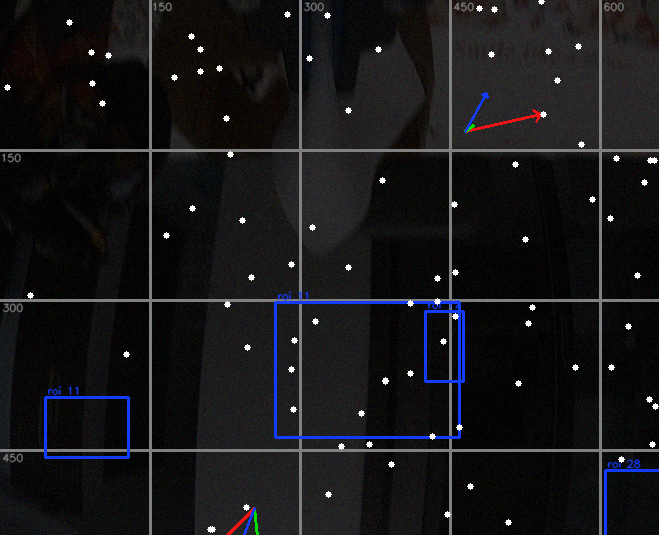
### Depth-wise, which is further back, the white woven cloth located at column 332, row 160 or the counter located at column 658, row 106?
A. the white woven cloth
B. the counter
B

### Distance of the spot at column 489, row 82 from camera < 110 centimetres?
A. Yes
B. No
A

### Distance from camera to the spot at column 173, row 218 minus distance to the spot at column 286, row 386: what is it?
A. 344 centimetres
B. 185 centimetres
B

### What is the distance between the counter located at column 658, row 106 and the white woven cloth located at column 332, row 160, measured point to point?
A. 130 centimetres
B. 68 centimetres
B

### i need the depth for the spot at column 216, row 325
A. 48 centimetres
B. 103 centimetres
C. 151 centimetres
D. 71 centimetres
C

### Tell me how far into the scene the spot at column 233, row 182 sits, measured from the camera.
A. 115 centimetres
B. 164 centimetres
B

